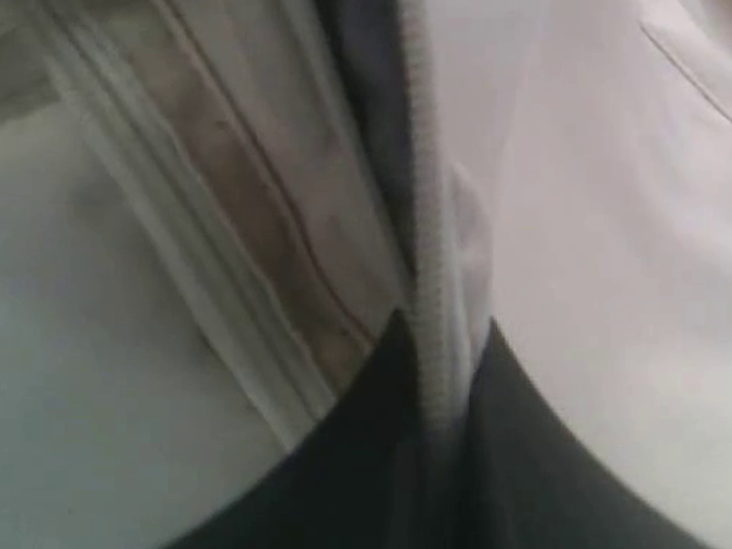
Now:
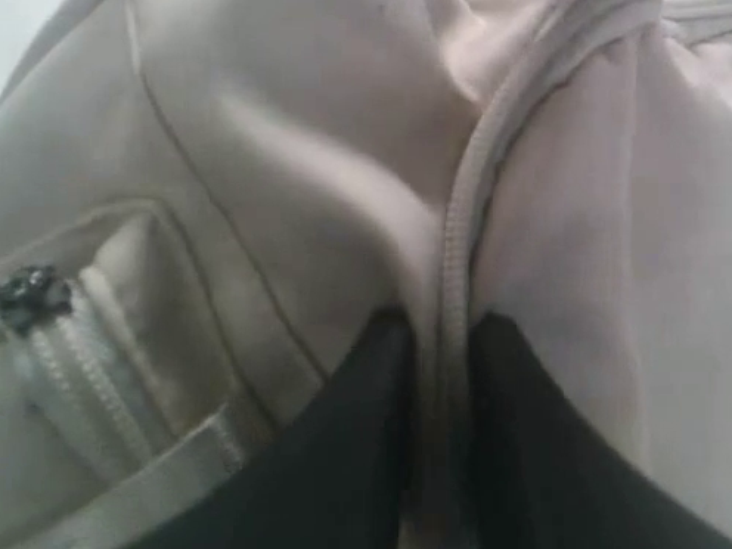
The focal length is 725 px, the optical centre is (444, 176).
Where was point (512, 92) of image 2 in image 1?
out of view
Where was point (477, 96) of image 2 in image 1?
out of view
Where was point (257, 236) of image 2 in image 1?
out of view
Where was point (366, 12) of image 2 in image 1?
out of view
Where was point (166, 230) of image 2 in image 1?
out of view
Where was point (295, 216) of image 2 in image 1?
out of view
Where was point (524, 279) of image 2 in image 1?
out of view
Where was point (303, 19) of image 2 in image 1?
out of view
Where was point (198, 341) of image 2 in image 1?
out of view
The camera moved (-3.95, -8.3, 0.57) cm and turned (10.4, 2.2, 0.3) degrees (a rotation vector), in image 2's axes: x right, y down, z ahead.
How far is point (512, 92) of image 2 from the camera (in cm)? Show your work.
Same point in image 1: out of view, so can't triangulate
Depth ~ 12.7 cm
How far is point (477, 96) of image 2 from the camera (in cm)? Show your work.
Same point in image 1: out of view, so can't triangulate
Depth ~ 13.1 cm
